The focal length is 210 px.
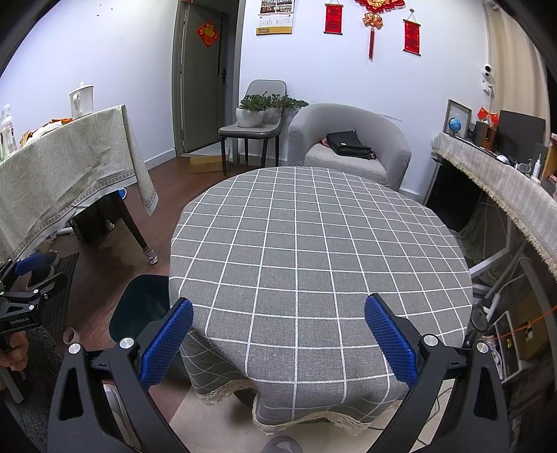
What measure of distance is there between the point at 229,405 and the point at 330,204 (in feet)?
2.027

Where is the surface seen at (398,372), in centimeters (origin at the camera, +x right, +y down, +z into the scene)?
(4.9, 5.6, 6.3)

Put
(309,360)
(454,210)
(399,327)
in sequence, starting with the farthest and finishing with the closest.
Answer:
(454,210) > (309,360) > (399,327)

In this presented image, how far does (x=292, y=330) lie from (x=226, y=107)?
127.26 inches

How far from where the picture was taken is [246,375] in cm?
14.8

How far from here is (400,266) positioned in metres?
0.252

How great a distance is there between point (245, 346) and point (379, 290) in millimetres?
158

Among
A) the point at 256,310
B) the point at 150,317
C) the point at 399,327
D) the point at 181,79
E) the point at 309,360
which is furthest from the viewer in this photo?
the point at 181,79

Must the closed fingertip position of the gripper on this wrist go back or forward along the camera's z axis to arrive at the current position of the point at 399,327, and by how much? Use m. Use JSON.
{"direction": "back", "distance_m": 0.055}

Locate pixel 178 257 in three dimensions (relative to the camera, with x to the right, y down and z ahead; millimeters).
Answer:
(-122, 27, 242)

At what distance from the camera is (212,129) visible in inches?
102.30

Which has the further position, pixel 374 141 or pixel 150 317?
pixel 374 141

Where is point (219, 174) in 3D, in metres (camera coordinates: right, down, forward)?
(-0.512, -0.531, 1.776)

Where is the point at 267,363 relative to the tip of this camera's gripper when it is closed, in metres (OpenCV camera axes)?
(-0.010, 0.068, 0.022)

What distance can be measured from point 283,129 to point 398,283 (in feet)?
5.709

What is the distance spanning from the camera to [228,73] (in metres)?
2.327

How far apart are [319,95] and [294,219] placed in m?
1.575

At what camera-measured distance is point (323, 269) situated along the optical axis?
9.59 inches

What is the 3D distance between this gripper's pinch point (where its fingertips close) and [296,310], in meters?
0.079

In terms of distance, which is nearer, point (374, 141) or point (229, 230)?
point (229, 230)

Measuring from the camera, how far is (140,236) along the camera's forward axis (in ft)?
2.656

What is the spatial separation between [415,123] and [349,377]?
181.0 centimetres

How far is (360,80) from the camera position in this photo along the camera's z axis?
123.5 cm

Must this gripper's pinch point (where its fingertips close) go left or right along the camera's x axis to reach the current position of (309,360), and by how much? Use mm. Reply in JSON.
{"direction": "right", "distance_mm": 25}

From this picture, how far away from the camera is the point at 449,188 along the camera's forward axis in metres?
1.168

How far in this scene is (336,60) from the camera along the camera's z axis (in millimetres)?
1198

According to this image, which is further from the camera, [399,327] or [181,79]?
[181,79]
